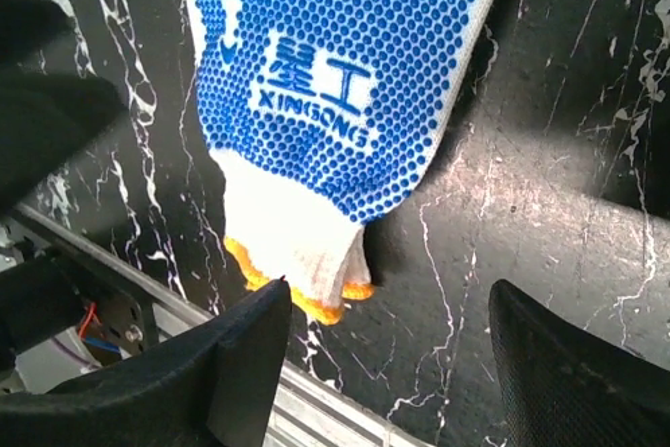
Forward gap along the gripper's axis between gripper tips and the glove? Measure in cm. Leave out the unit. 8.5
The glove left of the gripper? Yep
